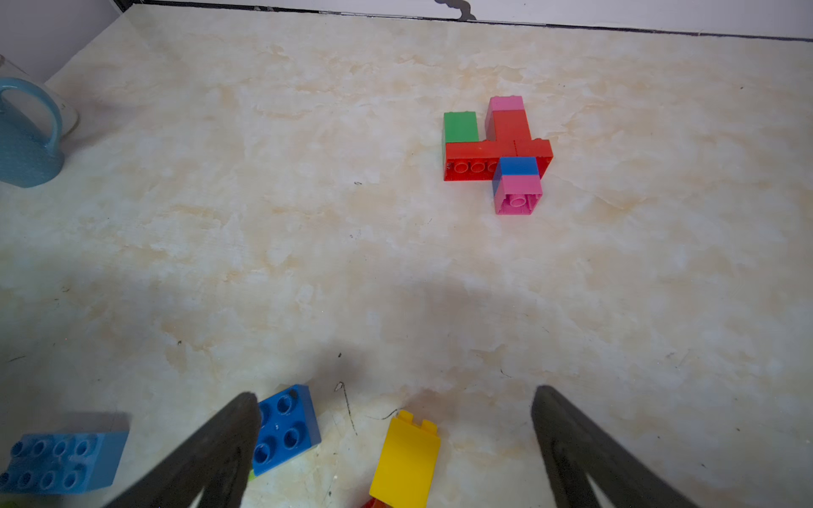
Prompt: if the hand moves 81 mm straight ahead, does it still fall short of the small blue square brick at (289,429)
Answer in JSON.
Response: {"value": false}

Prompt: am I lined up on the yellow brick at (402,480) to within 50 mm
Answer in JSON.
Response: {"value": false}

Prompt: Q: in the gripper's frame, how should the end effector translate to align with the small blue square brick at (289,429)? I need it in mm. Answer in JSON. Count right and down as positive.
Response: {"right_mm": -58, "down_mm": 64}

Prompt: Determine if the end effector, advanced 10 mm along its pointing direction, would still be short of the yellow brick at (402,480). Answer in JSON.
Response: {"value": true}

